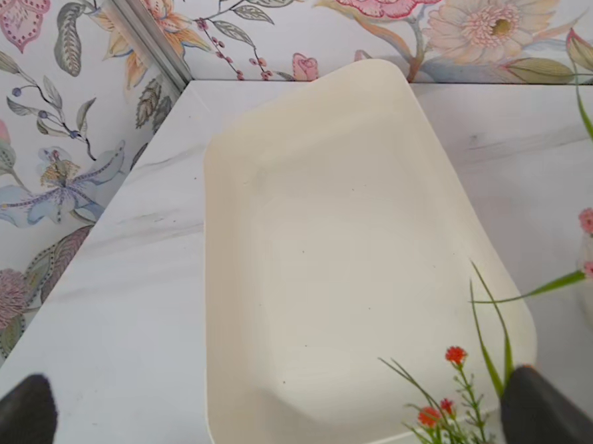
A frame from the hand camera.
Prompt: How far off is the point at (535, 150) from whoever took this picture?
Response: 0.459 metres

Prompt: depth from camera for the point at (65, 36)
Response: 0.626 metres

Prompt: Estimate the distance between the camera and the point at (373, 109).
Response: 0.556 metres

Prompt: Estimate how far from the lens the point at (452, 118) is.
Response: 0.513 metres

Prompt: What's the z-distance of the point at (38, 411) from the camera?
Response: 0.093 metres

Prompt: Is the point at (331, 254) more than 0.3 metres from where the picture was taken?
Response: yes

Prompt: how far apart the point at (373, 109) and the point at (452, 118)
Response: 0.095 metres

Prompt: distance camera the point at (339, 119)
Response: 0.565 metres

